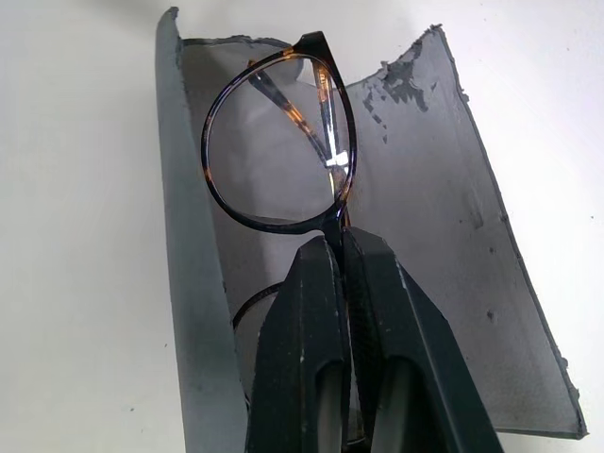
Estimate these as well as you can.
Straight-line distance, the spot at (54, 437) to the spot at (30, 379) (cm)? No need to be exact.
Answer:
2
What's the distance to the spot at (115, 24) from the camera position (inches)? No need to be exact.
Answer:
6
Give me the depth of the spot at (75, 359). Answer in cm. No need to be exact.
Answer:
12
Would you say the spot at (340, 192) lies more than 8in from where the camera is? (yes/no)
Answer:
no
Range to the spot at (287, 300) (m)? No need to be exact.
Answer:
0.07
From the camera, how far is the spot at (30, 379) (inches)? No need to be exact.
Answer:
4
